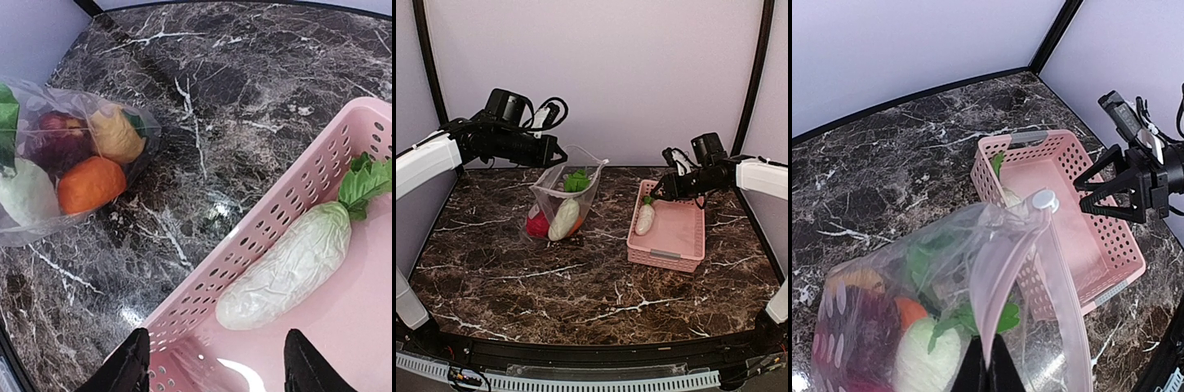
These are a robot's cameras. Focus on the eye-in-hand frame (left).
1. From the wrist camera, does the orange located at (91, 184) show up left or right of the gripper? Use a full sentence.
The orange located at (91, 184) lies to the gripper's left.
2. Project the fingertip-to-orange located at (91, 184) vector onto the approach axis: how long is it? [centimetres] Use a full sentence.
Ignoring sideways offset, the orange located at (91, 184) is ahead of the fingertips along the tool axis by 19.2 cm.
